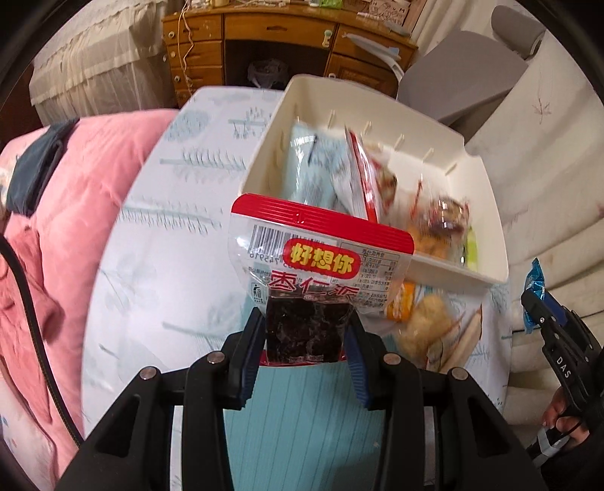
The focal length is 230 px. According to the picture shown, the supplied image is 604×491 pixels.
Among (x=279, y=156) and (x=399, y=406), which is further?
(x=279, y=156)

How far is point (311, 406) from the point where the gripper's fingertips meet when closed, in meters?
0.143

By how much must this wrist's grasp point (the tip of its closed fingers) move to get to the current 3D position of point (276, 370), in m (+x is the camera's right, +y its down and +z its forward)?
(-0.025, 0.081, 0.083)

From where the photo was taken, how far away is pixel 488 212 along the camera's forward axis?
0.244m

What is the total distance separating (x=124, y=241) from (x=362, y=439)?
1.213ft

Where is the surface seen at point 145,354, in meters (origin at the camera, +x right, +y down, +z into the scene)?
(-0.168, 0.107, 0.195)

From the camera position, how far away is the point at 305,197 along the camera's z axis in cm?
23.4

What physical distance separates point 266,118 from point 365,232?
32.5 centimetres

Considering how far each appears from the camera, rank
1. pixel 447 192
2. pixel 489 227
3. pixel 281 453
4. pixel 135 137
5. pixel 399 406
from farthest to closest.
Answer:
pixel 135 137 → pixel 447 192 → pixel 489 227 → pixel 281 453 → pixel 399 406

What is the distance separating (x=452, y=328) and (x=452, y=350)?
0.032 meters

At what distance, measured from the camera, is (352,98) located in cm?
27.2

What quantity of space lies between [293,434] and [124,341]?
0.212 metres

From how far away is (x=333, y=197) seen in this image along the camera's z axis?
232 millimetres

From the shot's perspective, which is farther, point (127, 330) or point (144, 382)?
point (127, 330)

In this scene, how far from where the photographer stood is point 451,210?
224 millimetres

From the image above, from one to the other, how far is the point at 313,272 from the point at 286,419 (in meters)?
0.192

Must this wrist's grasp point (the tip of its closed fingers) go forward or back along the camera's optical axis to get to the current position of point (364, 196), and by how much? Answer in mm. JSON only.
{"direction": "forward", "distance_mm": 45}

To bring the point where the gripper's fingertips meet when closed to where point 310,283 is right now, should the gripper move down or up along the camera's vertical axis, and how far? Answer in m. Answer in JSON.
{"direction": "up", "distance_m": 0.023}

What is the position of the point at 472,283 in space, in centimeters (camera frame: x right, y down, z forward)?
(19.9, 3.2, 21.3)

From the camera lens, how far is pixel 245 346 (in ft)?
0.267

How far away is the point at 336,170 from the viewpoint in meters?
0.238

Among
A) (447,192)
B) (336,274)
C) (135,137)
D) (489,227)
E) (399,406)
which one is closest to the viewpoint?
(399,406)

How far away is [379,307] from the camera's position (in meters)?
0.105

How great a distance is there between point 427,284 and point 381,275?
8.01 inches

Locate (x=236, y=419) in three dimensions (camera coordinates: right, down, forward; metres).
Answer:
(-0.066, 0.168, 0.189)

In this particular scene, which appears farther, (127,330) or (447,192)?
(447,192)

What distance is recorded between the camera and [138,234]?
237mm
